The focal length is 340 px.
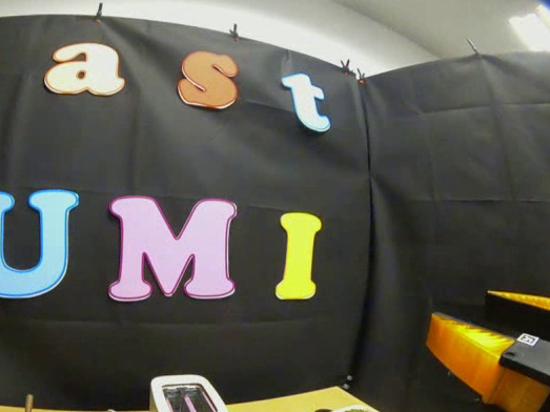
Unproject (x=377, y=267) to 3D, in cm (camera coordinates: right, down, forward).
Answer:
(40.2, 24.0, 124.6)

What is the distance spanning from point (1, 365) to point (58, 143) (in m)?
0.721

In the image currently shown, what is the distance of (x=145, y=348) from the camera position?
815 millimetres

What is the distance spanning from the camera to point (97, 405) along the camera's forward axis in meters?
0.712

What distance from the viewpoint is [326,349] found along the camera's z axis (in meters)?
1.136

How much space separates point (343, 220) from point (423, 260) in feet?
1.114

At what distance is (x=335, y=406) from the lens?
0.772 metres

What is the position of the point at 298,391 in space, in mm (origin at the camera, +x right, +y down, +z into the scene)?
(135, 729, 1062)

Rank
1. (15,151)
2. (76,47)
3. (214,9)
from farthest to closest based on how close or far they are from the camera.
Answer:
(214,9), (76,47), (15,151)

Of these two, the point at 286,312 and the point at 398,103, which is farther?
the point at 398,103

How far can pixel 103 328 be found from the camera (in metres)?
0.763

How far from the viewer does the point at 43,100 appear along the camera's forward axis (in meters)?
0.749

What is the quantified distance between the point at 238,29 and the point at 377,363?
147.7cm

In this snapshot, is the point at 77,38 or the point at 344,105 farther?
the point at 344,105

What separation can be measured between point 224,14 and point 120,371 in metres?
1.444

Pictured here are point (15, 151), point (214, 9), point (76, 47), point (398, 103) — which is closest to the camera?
point (15, 151)

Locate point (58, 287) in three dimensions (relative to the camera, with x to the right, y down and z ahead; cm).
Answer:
(-54.4, 22.9, 71.5)

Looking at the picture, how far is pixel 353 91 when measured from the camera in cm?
136.5

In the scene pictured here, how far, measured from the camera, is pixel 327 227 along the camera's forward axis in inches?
46.36

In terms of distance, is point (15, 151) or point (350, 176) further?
point (350, 176)

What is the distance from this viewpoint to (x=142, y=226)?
855mm

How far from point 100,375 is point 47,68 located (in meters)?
1.039

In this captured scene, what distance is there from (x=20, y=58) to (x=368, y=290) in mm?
1489
